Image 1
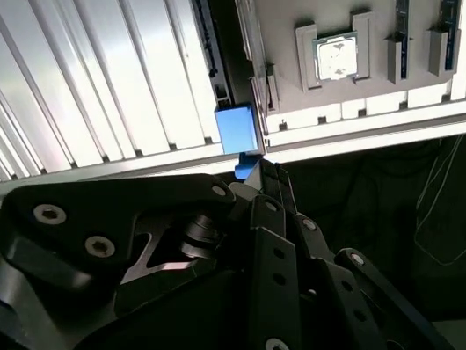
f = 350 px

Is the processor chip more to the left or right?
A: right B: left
A
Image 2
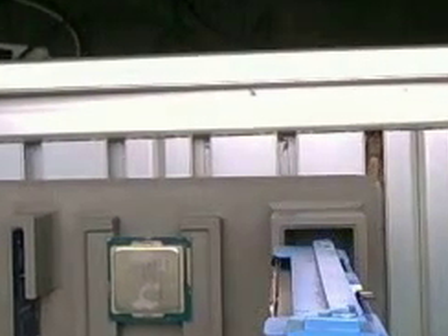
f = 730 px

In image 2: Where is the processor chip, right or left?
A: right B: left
B
